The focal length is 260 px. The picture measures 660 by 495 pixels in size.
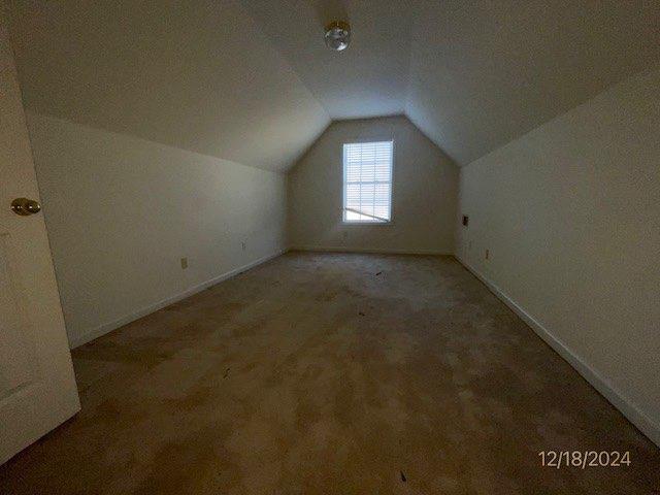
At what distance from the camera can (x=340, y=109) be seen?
4230 millimetres

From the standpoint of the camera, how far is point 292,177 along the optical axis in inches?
210

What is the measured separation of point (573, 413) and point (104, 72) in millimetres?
3181

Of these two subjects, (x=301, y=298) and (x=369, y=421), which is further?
(x=301, y=298)

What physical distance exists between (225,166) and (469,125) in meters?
2.99

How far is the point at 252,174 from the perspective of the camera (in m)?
4.13

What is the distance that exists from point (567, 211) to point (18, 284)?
112 inches

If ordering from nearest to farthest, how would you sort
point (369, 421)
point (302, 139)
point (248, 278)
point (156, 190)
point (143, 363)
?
point (369, 421) < point (143, 363) < point (156, 190) < point (248, 278) < point (302, 139)

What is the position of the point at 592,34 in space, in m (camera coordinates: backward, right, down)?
(-1.20, 1.19, -0.97)

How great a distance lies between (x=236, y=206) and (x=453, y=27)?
3.06 meters

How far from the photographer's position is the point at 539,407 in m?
1.27

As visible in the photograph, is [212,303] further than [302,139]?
No

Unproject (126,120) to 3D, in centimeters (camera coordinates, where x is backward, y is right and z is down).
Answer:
(-205, -158, -99)

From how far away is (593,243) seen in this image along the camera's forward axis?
1.47m

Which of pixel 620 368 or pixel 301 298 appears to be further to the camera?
pixel 301 298

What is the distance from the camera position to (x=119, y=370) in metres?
1.59

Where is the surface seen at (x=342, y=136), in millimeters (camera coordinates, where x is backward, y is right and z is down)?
(-4957, 241, -2075)

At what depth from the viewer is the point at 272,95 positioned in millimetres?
2895

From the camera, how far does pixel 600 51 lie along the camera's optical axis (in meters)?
1.24

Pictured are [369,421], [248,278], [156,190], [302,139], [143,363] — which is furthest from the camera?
[302,139]

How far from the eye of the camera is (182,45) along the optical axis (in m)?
1.79

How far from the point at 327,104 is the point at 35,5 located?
319 cm

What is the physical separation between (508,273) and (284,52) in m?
2.94
